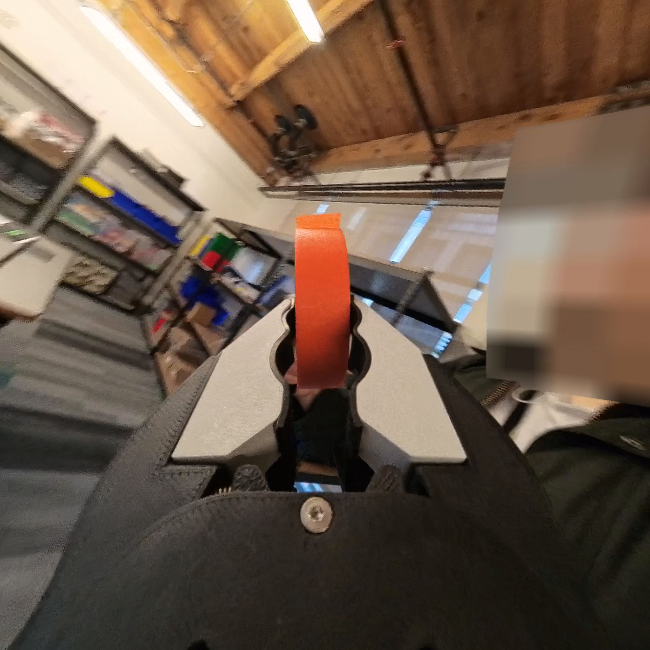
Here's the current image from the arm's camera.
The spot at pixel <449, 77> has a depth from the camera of 7 feet.
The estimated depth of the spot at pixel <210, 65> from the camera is 12 feet.
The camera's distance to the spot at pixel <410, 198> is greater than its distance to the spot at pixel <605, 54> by 3 feet.
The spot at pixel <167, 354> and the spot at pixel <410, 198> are 10 feet apart.
